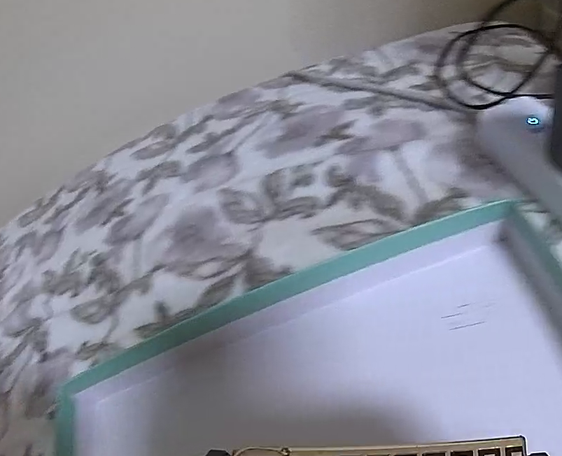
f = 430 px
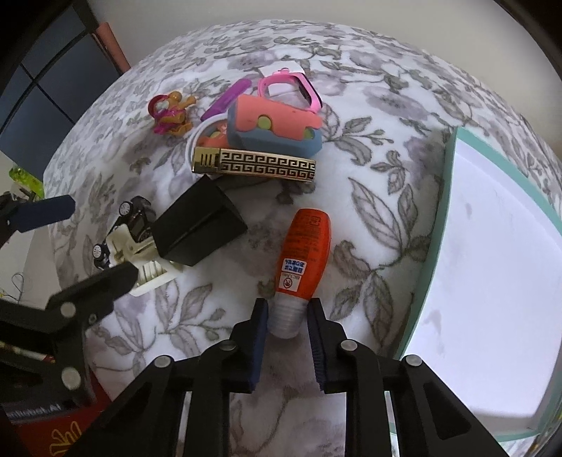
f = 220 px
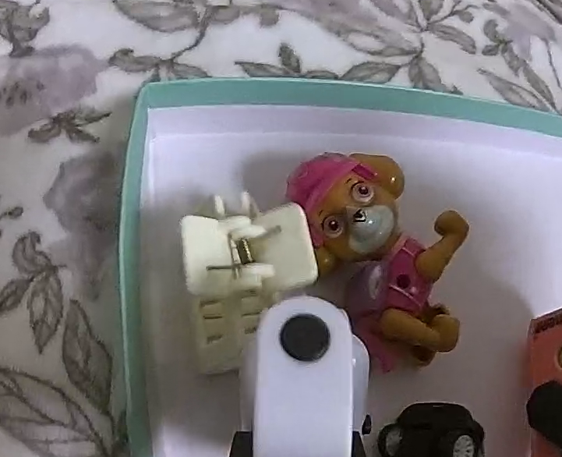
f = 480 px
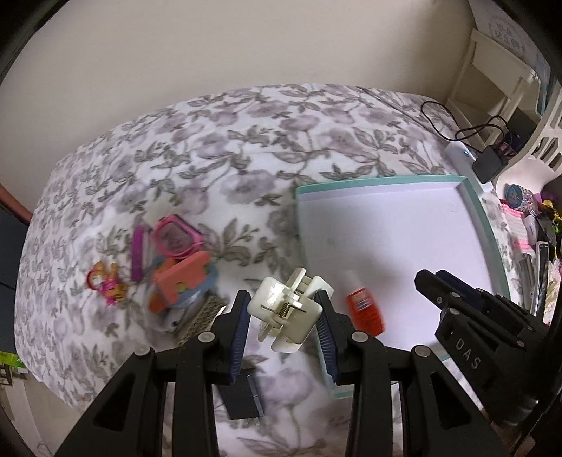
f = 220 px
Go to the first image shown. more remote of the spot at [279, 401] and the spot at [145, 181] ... The spot at [145, 181].
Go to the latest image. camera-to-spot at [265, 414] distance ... 17.5 centimetres.
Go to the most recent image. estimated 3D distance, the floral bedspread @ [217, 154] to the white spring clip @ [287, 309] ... 28.2 centimetres.
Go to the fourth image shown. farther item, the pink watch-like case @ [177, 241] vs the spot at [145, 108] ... The spot at [145, 108].
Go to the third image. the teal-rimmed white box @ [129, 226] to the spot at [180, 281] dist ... 2.9 centimetres.
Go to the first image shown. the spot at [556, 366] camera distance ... 15.9 centimetres.
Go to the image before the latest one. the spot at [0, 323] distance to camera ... 14.7 centimetres.
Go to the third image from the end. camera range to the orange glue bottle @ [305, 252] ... 11.4 centimetres.
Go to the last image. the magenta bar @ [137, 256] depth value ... 24.6 centimetres.
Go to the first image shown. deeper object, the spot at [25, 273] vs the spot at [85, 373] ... The spot at [25, 273].
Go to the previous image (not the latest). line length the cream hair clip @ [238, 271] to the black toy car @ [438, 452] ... 7.8 centimetres.
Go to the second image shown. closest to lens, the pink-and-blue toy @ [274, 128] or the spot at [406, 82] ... The pink-and-blue toy @ [274, 128].
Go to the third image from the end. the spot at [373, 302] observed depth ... 12.3 centimetres.
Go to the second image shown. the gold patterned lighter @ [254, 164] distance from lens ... 12.2 centimetres.
